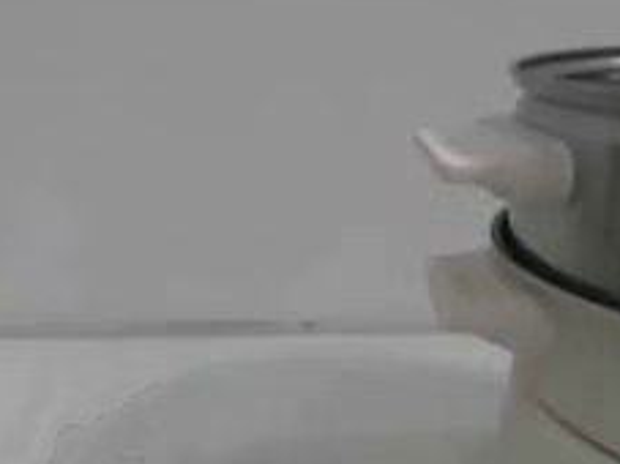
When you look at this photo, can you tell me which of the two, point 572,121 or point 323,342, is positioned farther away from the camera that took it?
point 323,342
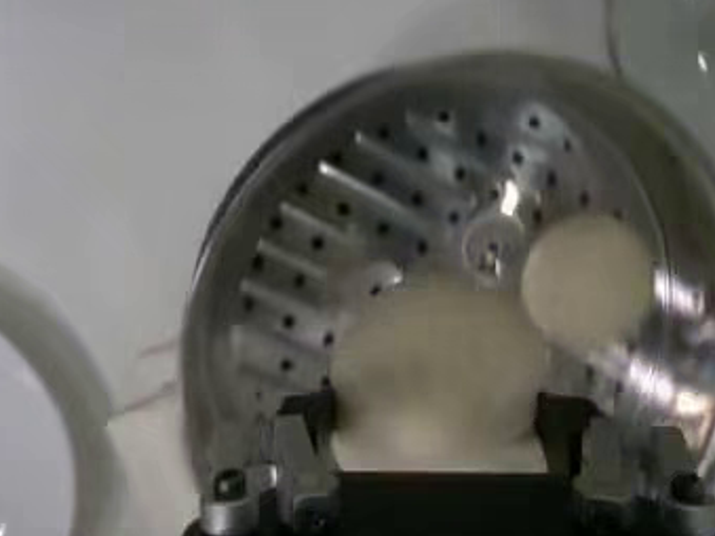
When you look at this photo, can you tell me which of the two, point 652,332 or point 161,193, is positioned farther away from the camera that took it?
point 161,193
